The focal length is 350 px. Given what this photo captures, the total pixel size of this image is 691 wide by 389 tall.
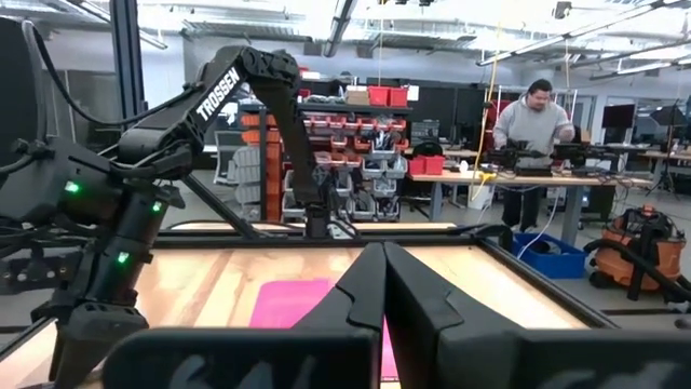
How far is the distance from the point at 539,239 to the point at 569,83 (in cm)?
331.9

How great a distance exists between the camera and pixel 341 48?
4.761m

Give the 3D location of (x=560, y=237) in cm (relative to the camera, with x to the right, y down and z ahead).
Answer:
(183.7, 35.7, 299.2)

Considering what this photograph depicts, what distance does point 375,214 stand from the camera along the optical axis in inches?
91.65

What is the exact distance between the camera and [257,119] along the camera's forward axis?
96.11 inches

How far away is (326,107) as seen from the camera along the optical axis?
2.220 meters

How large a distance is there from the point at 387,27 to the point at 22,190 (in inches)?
193.53

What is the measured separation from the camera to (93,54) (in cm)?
433.8

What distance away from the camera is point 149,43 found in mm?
4458

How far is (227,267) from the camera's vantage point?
63.3 cm

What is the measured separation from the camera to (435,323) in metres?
0.060

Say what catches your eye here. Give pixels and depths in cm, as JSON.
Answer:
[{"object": "person", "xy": [531, 136], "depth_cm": 265.8}]

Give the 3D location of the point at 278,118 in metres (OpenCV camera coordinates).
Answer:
(-0.121, -0.134, 0.608)

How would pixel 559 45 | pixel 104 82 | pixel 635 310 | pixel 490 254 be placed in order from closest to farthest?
1. pixel 490 254
2. pixel 635 310
3. pixel 104 82
4. pixel 559 45

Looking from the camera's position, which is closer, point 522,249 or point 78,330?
point 78,330

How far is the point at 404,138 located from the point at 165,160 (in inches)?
80.87

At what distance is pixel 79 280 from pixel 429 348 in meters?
0.347

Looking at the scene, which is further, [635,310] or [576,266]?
[576,266]
